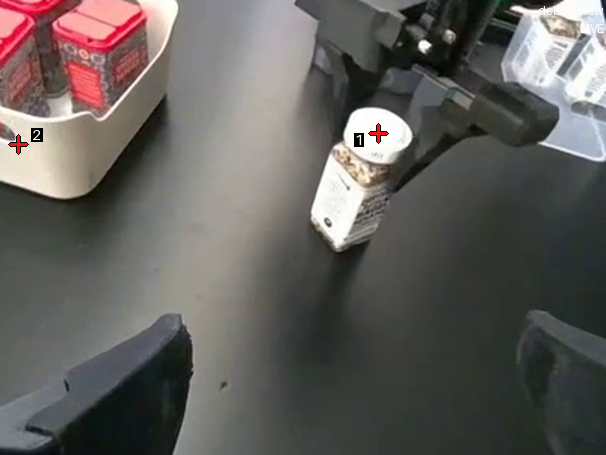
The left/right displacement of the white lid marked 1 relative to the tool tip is 3 centimetres to the right.
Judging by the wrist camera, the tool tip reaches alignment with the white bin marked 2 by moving up.
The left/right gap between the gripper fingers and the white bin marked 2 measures 20 centimetres to the left.
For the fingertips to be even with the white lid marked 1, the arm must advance 24 centimetres.
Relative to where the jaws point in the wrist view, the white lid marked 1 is 2 centimetres up.
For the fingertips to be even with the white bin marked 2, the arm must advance 23 centimetres.
